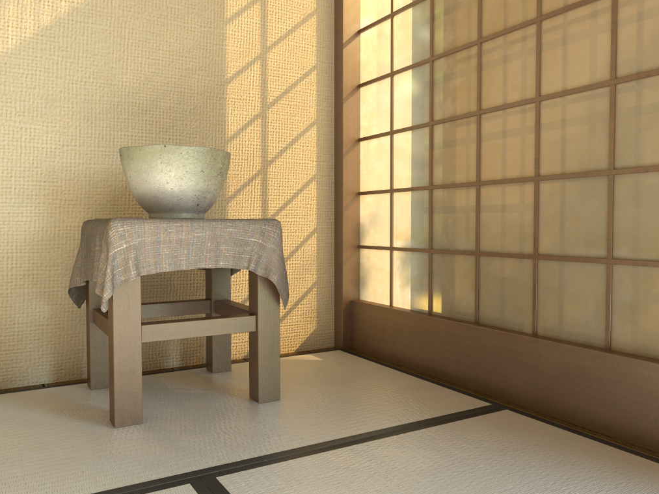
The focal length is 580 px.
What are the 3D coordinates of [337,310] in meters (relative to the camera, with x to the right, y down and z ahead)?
(0.04, 0.30, 2.72)

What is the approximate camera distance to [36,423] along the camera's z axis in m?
1.67

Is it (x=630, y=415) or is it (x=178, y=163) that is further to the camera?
(x=178, y=163)

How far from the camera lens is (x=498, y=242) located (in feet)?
6.49

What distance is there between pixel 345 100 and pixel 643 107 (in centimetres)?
139

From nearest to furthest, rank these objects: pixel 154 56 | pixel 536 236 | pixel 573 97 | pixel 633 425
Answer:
pixel 633 425 → pixel 573 97 → pixel 536 236 → pixel 154 56

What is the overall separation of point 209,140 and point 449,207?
40.4 inches

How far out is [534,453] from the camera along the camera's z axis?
145 centimetres

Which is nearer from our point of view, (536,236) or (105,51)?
(536,236)

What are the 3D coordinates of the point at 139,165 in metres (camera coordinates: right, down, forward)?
(-0.59, -0.25, 1.79)

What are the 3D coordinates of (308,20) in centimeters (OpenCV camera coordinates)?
(-10, -103, 263)

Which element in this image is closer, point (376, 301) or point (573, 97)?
point (573, 97)

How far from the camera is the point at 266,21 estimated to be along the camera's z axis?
252 cm

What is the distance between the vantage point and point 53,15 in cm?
209

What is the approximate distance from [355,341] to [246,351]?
51cm

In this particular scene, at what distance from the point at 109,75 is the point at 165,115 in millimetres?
249

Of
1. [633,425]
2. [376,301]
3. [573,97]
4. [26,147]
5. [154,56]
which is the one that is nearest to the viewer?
[633,425]

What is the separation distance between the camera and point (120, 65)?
7.28 feet

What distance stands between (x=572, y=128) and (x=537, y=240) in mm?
359

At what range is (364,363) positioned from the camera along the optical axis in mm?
2393

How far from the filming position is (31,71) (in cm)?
207

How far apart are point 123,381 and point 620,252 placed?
1.44 meters

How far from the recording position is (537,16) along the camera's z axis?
181cm
